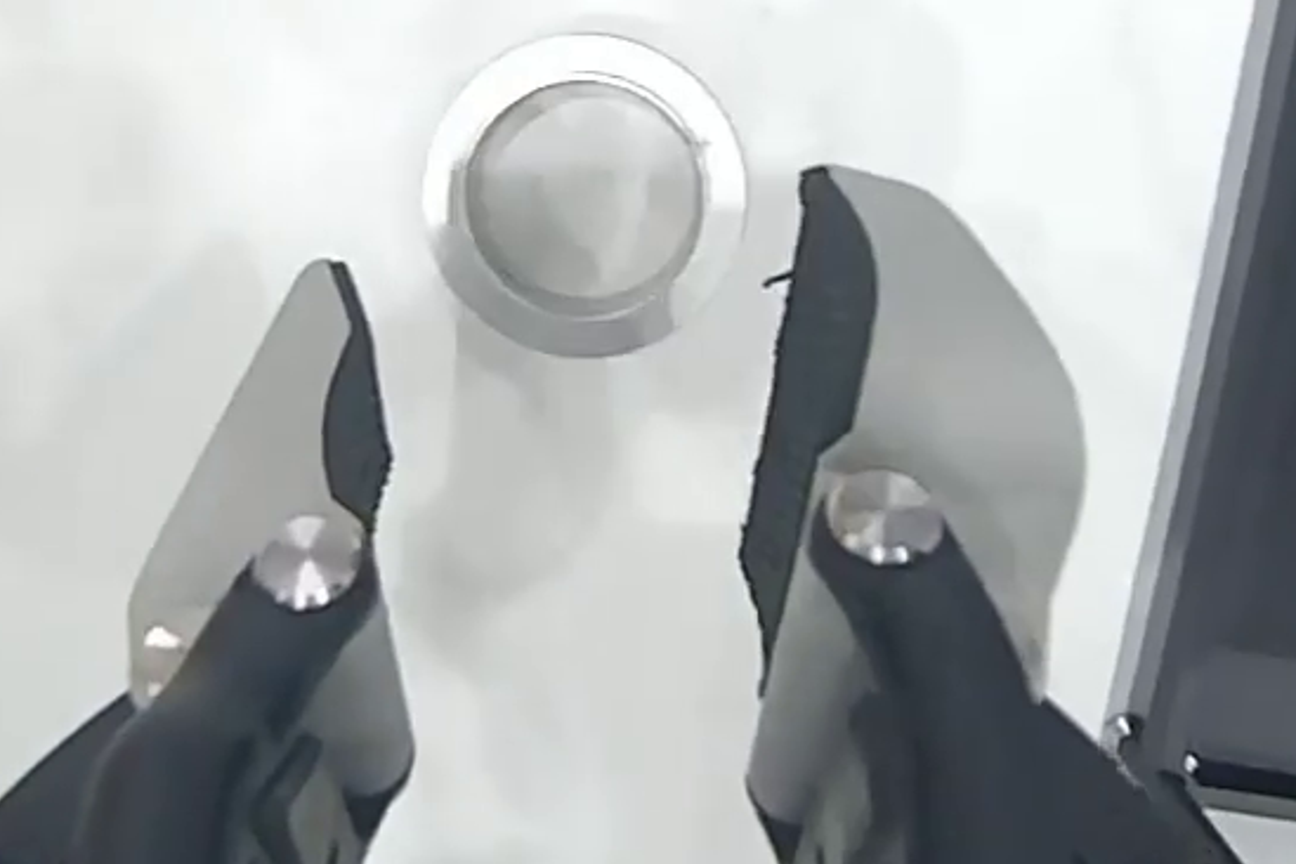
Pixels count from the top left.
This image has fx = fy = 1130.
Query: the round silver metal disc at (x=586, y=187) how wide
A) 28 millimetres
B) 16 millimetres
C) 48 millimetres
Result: C) 48 millimetres
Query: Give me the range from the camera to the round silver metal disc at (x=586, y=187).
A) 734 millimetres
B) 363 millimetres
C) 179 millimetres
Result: C) 179 millimetres
